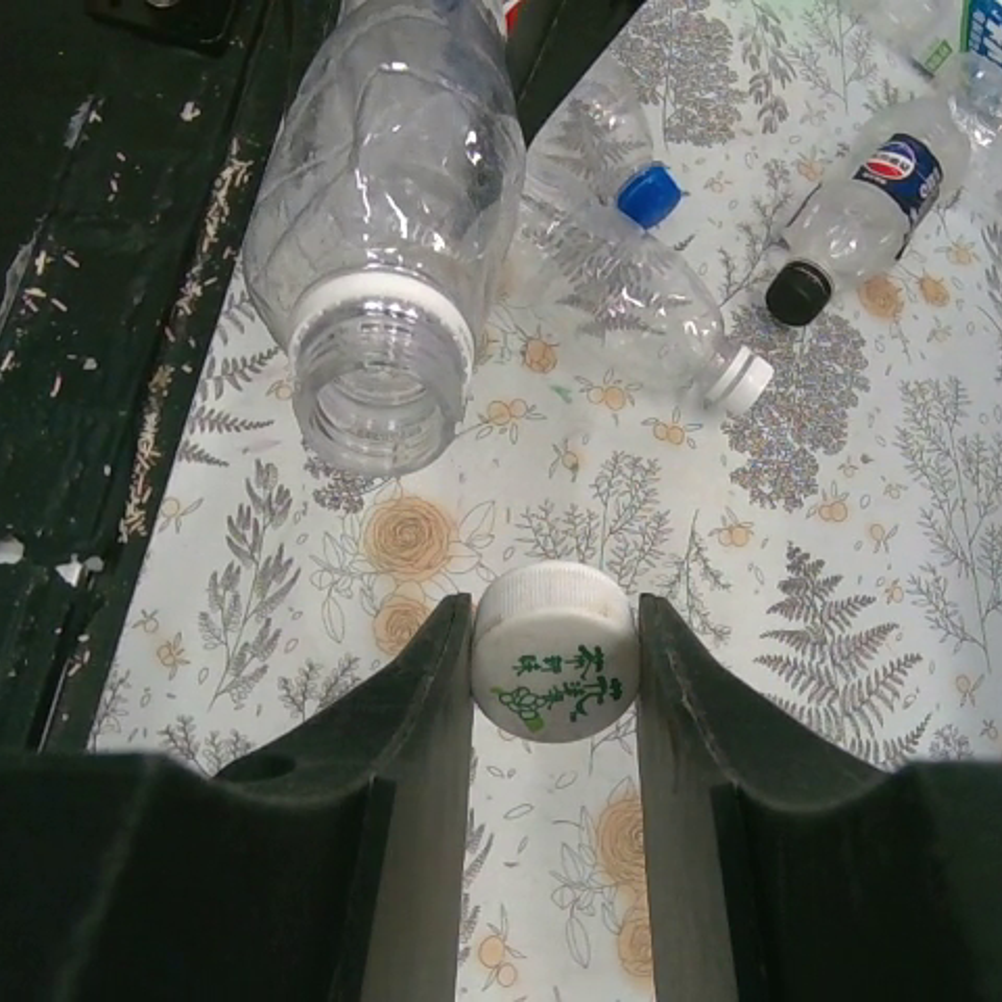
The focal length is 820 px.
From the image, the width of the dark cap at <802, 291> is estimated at 3 centimetres.
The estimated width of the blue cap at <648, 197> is 3 centimetres.
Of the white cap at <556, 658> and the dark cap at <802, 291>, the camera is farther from the dark cap.
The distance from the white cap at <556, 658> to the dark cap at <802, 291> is 35 centimetres.
